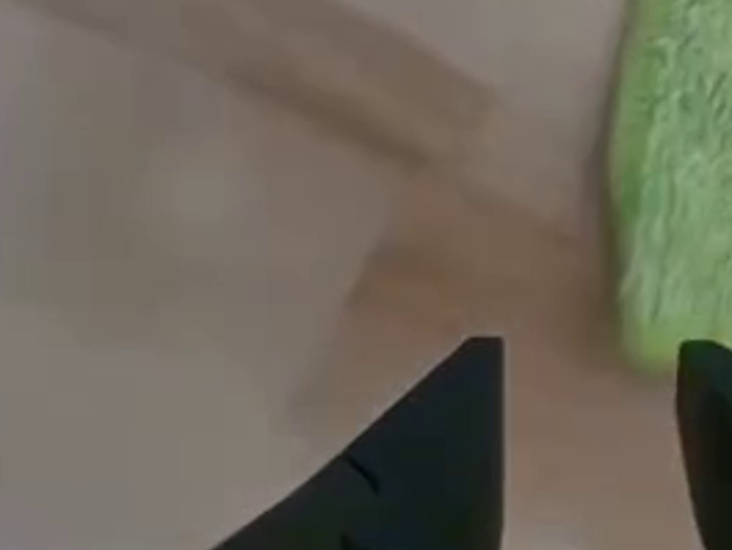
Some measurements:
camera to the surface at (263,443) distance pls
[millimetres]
approximately 138mm

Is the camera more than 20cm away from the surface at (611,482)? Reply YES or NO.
NO

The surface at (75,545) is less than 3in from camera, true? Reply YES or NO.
NO

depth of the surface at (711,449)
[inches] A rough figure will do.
approximately 4in

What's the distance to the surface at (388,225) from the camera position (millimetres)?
approximately 129mm

